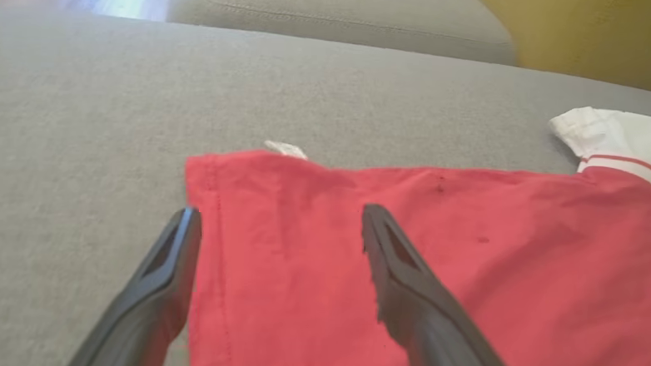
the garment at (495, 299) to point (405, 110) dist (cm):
16.7
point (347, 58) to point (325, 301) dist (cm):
26.8
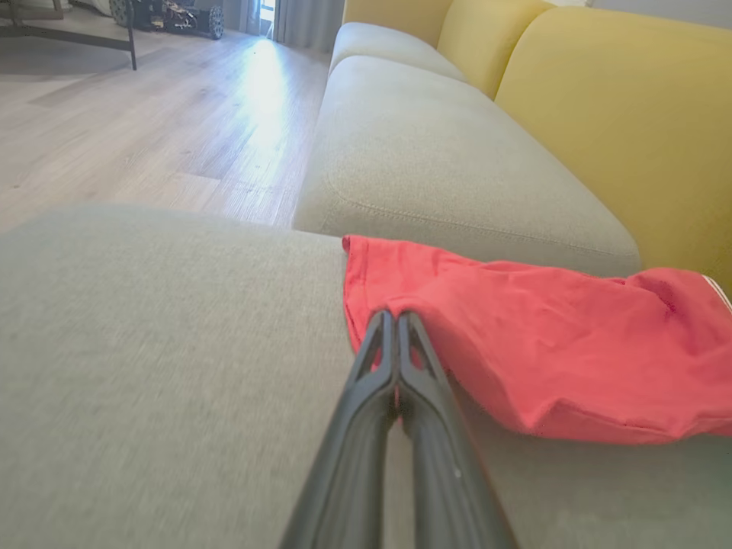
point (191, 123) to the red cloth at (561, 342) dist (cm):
154.5
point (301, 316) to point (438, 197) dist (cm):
34.1
